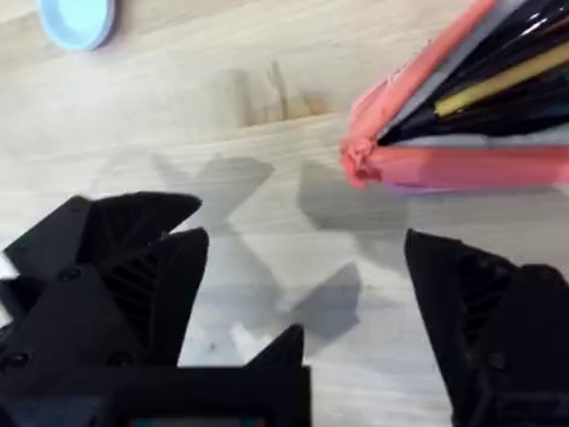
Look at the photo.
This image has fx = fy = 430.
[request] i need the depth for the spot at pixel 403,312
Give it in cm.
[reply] Roughly 33.6 cm from the viewpoint.
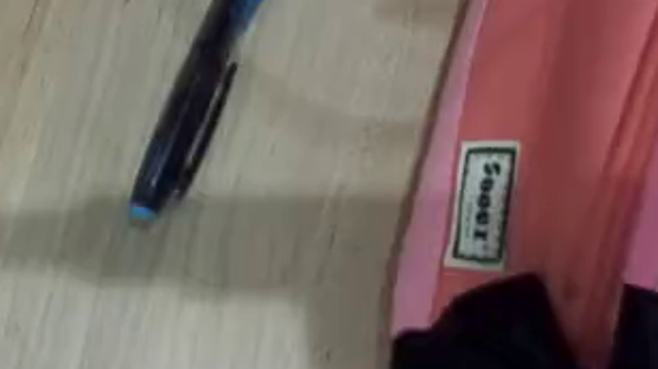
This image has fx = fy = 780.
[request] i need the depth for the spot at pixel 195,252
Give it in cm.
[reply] Roughly 25.1 cm from the viewpoint.
